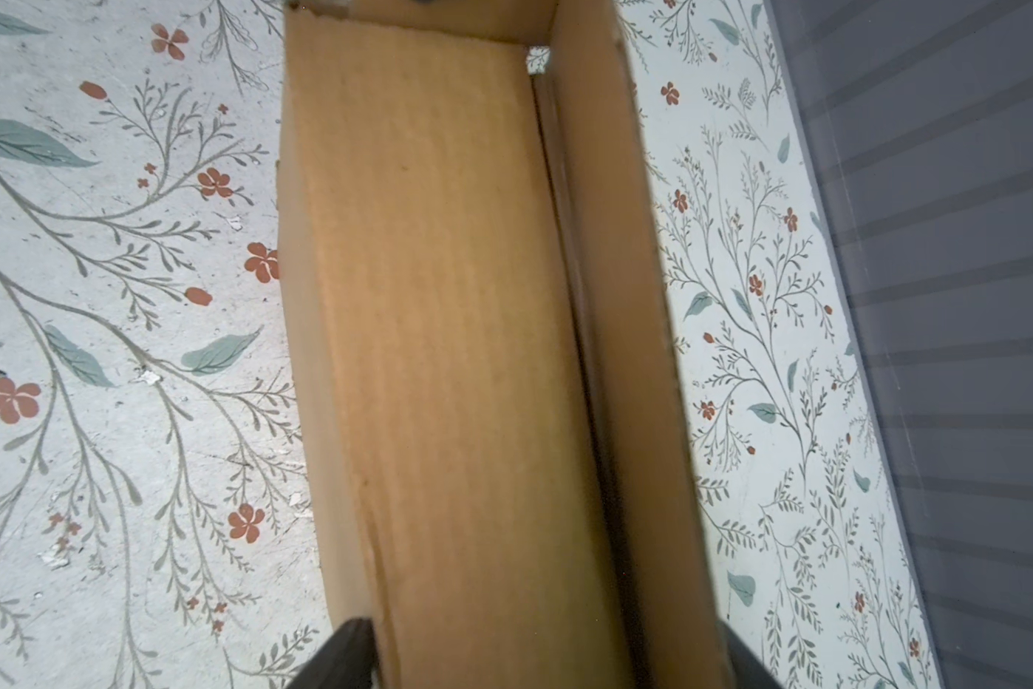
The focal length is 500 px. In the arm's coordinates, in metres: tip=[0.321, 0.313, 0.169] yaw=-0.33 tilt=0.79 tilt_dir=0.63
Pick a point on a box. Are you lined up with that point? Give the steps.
Box: pixel (451, 314)
Spot straight below the gripper: (528, 645)
Offset right in the image ≈ -0.017 m
Offset up in the image ≈ 0.058 m
Image right, in the arm's axes = (cos(yaw), sin(yaw)) = (cos(-0.33), sin(-0.33)) = (0.946, -0.324)
Image up, in the arm's axes = (-sin(yaw), cos(yaw)) = (0.324, 0.946)
Move = offset right × image right + offset up × image up = -0.017 × (0.946, -0.324) + 0.058 × (0.324, 0.946) = (0.003, 0.060) m
Target = tip + move = (0.321, 0.313) + (0.003, 0.060) = (0.324, 0.373) m
Distance to move = √(0.003² + 0.060²) = 0.060 m
Lined up (within 0.02 m)? 0.060 ≥ 0.02, so no
